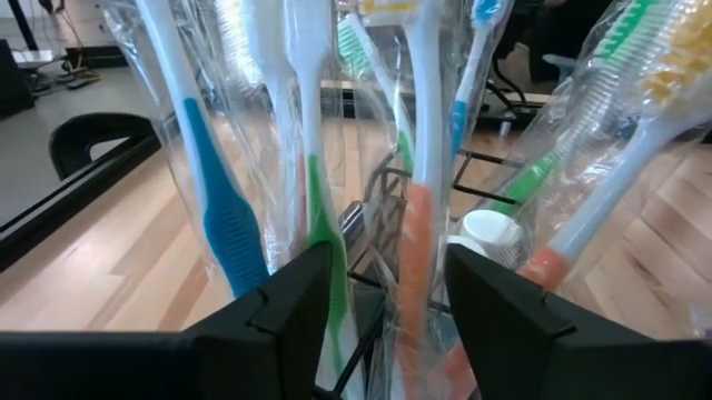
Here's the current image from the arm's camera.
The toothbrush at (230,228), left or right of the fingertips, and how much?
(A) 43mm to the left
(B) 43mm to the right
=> (A) 43mm to the left
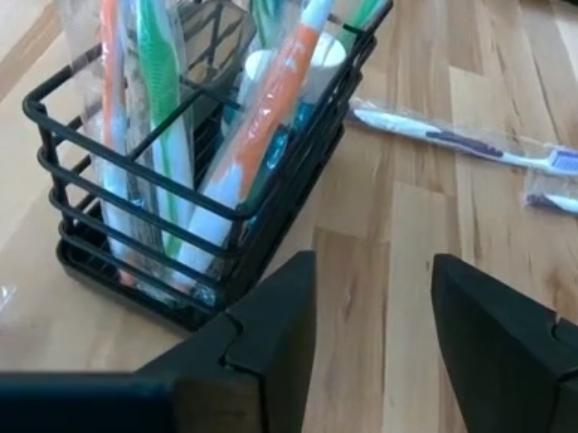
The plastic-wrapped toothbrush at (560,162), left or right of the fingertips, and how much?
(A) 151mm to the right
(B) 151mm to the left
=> (A) 151mm to the right
